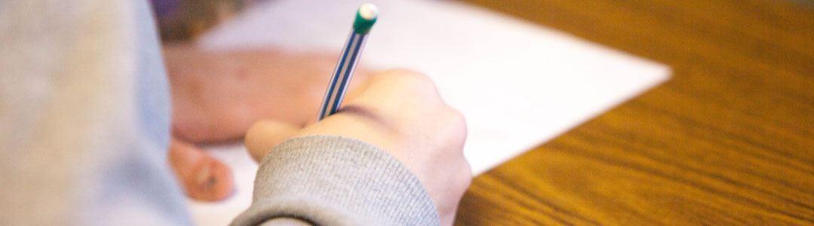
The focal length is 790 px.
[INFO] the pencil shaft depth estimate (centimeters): 54.5
